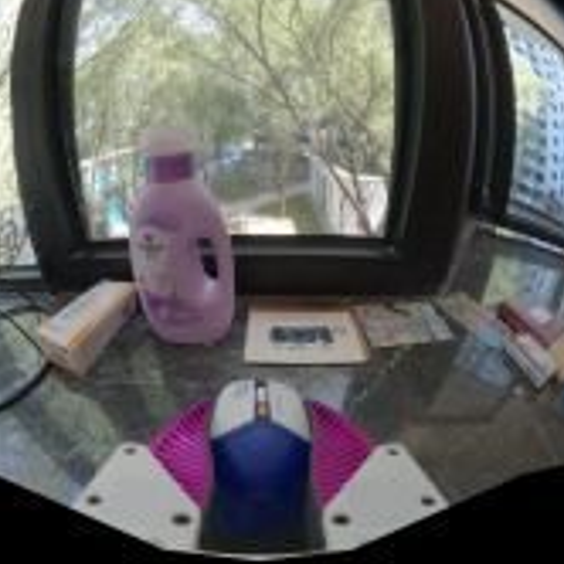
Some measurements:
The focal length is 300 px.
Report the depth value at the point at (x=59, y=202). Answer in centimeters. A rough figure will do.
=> 36 cm
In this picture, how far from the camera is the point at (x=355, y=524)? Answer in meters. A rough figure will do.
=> 0.06 m
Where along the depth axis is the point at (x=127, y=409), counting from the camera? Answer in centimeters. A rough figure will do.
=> 27 cm
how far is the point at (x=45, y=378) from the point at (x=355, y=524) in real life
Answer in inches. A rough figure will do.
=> 16 in
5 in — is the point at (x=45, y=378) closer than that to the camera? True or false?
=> false
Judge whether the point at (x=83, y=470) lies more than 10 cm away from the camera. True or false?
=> true
